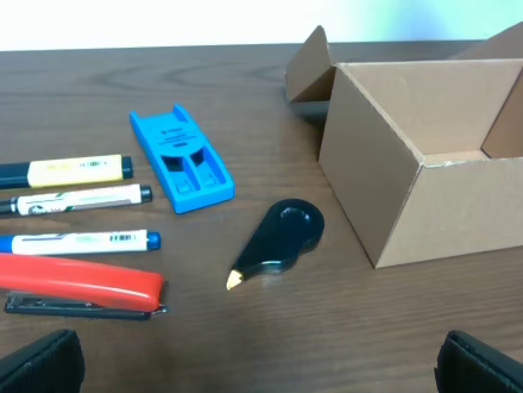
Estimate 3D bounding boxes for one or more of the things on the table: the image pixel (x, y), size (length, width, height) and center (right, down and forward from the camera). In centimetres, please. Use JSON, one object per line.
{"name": "black teardrop-shaped object", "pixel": [292, 228], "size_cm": [8.7, 4.3, 1.8], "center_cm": [1.4, 3.9, 28.6]}

